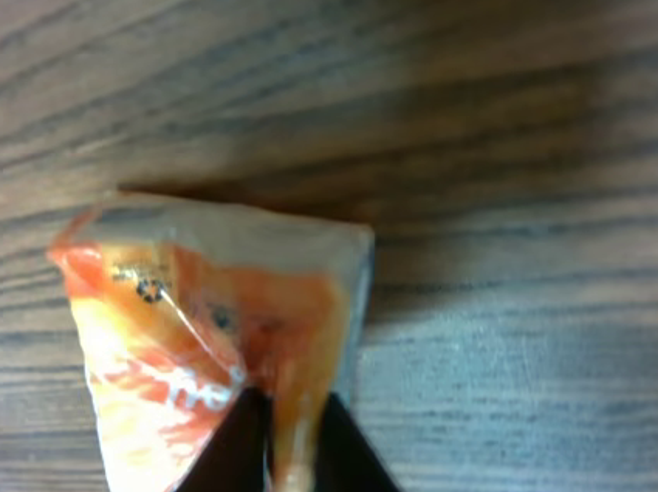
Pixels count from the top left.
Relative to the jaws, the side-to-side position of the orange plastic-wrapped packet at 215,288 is 1.4 centimeters to the left.
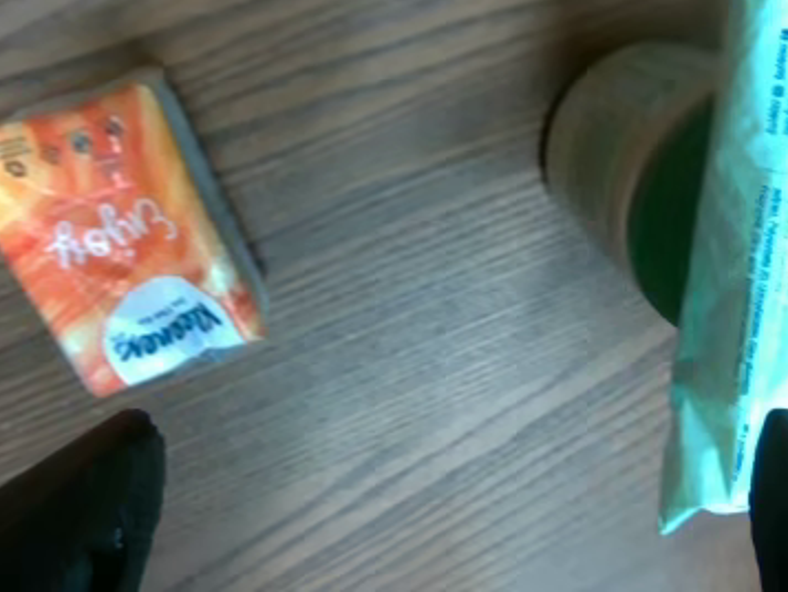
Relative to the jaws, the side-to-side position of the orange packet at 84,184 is 8.6 centimeters to the left.
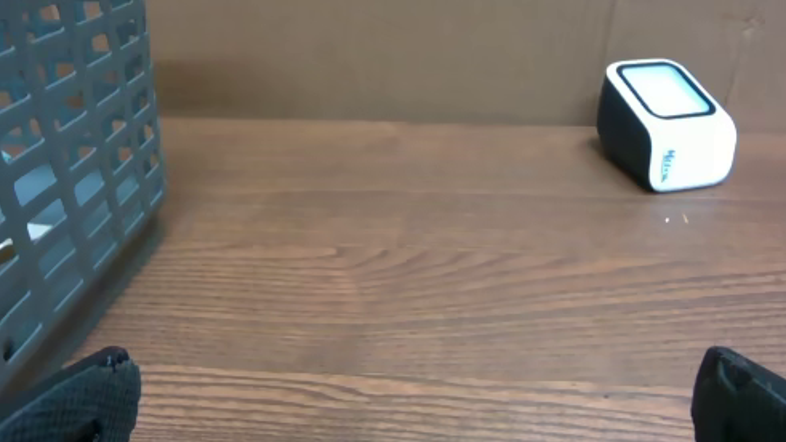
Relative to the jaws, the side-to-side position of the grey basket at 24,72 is 17.5 centimeters to the left.
